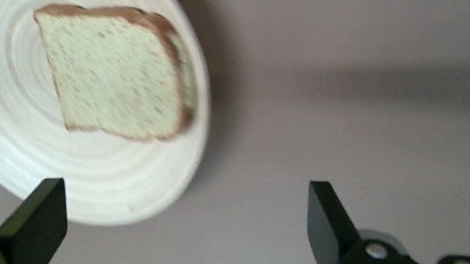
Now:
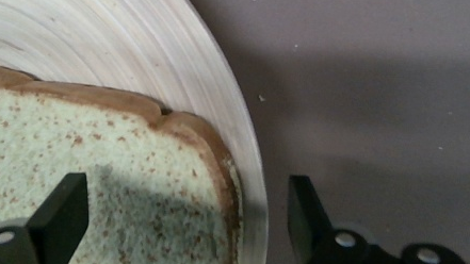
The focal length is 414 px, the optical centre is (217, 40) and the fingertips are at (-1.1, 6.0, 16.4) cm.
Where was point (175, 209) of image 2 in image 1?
[150, 62]
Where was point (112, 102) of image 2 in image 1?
[112, 13]
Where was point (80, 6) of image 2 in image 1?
out of view
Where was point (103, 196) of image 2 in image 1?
[120, 61]
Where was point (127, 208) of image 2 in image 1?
[131, 65]
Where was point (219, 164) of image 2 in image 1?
[163, 36]
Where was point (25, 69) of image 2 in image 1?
[76, 4]
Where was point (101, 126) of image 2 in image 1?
[110, 26]
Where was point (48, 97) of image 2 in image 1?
[84, 16]
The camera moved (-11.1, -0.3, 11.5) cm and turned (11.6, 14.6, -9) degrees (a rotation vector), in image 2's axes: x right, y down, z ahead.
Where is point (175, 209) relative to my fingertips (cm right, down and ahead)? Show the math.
In image 1: (150, 62)
Lens distortion: small
Corrected for the turn = (150, 62) rotated by (-11.6, -14.6, 9) degrees = (20, 133)
Disparity in x = 20 - 175 = -155 px
Pixels from centre = 20 - 217 = -197 px
Depth = (focal length * move right - pixels from centre * move ahead) / disparity = (414 * (-11.1) - (-197) * 11.5) / (-155) = (-4595.4 - (-2265.5)) / (-155) = -2329.9 / (-155) = 15.0 cm
Right of the camera = (x - centre x) * depth / focal length = (175 - 217) * 15.0 / 414 = -1.5 cm
Down from the camera = (y - centre y) * depth / focal length = (209 - 40) * 15.0 / 414 = 6.1 cm
Offset = (right, down, depth) - fingertips = (-1.5, 6.1, 15.0) - (-1.1, 6.0, 16.4) = (-0.4, 0.1, -1.4) cm
Between the fingers? yes
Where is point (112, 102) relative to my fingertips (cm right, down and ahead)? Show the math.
In image 1: (112, 13)
Lens distortion: small
Corrected for the turn = (112, 13) rotated by (-11.6, -14.6, 9) degrees = (-12, 72)
Disparity in x = -12 - 112 = -124 px
Pixels from centre = -12 - 217 = -229 px
Depth = (focal length * move right - pixels from centre * move ahead) / disparity = (414 * (-11.1) - (-229) * 11.5) / (-124) = (-4595.4 - (-2633.5)) / (-124) = -1961.9 / (-124) = 15.8 cm
Right of the camera = (x - centre x) * depth / focal length = (112 - 217) * 15.8 / 414 = -4.0 cm
Down from the camera = (y - centre y) * depth / focal length = (102 - 40) * 15.8 / 414 = 2.4 cm
Offset = (right, down, depth) - fingertips = (-4.0, 2.4, 15.8) - (-1.1, 6.0, 16.4) = (-2.9, -3.6, -0.6) cm
Between the fingers? no
